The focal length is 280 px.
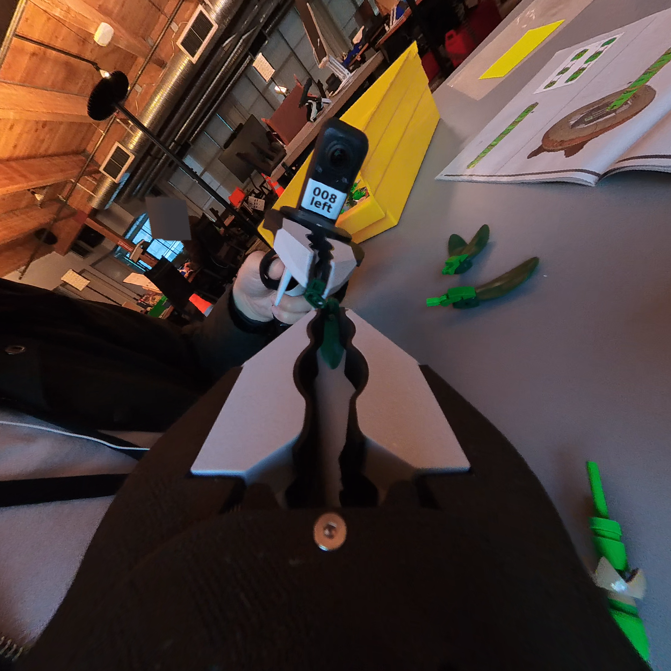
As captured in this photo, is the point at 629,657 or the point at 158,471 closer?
the point at 629,657

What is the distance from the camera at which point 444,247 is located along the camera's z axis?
0.258m

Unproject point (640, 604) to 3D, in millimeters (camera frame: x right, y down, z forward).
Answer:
(94, 83, 87)

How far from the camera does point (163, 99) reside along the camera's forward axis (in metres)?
4.731

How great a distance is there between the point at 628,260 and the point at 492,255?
0.077 metres

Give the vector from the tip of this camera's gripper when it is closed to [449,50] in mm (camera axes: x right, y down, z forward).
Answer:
(1154, -2869, 2690)

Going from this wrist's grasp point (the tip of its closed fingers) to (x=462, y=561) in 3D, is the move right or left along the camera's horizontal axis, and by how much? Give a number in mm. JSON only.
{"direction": "right", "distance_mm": 23}

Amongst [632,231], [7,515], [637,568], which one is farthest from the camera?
[7,515]

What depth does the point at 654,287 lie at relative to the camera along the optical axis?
0.131m

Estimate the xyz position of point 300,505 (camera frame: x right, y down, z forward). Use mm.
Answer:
(-22, 107, 177)

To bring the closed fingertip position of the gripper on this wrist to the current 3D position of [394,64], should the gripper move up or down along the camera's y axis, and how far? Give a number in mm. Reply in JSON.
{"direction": "up", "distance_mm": 399}

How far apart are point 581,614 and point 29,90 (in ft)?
19.100

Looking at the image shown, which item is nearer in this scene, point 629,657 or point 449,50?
point 629,657

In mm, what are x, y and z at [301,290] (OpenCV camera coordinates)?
(-33, -42, 266)

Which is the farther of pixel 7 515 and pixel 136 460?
pixel 136 460

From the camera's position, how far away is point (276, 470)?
67 mm

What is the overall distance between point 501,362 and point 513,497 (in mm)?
118

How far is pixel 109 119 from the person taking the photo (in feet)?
15.917

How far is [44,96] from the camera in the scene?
355.4cm

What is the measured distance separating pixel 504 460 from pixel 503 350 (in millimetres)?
116

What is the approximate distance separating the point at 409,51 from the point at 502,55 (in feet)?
0.541

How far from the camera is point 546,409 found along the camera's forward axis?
133 mm

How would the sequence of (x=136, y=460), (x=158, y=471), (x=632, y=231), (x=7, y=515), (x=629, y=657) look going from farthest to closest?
(x=136, y=460) > (x=7, y=515) > (x=632, y=231) > (x=158, y=471) > (x=629, y=657)

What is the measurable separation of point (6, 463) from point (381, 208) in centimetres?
38.1

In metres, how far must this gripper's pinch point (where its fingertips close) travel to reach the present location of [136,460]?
0.227

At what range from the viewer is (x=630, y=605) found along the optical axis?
3.22 inches

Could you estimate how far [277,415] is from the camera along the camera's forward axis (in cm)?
7.8
